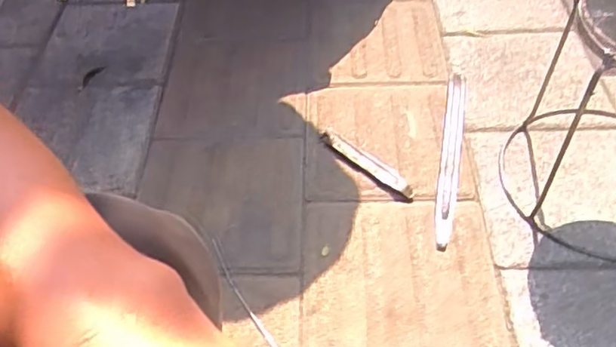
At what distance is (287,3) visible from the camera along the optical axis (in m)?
1.09

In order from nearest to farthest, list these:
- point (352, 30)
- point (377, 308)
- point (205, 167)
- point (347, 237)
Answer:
1. point (377, 308)
2. point (347, 237)
3. point (205, 167)
4. point (352, 30)

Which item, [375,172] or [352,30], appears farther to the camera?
[352,30]

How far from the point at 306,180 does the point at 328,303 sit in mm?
197

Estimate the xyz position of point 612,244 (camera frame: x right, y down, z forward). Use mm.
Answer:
(397, 92, 727)

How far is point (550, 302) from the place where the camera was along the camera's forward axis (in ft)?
2.23

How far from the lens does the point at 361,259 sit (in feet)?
2.40

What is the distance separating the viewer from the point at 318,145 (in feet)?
2.82

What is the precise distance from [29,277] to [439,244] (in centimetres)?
61.2

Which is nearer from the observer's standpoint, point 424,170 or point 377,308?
point 377,308

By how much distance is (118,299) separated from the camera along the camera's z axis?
0.646 ft

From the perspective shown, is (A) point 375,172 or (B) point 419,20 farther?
(B) point 419,20

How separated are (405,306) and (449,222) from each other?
0.14 metres

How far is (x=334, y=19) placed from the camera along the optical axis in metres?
1.06

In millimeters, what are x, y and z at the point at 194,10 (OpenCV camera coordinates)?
(-223, -321, 1096)

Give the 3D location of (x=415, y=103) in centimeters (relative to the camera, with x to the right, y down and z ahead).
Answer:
(17.6, -11.4, 91.1)

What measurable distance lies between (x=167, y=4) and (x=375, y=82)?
47.6 centimetres

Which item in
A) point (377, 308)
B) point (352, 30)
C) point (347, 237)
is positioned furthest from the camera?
point (352, 30)

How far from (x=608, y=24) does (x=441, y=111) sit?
32.3 cm

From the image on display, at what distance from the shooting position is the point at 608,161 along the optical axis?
0.81 meters

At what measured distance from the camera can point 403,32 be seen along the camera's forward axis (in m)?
1.03

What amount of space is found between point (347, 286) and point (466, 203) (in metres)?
0.21

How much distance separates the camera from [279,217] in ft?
2.58
